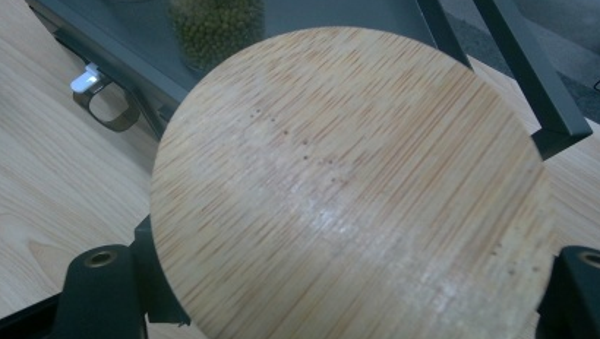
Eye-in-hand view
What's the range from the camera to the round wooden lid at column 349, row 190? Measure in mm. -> Estimated at 65 millimeters.
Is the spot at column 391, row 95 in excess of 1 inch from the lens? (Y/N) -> Y
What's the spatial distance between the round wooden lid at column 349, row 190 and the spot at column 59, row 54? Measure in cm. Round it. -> About 42 centimeters apart.
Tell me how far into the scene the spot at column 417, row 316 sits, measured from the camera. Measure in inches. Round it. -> I'd say 2 inches.
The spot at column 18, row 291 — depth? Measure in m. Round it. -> I'd estimate 0.25 meters.
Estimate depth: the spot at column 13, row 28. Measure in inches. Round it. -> It's 14 inches away.
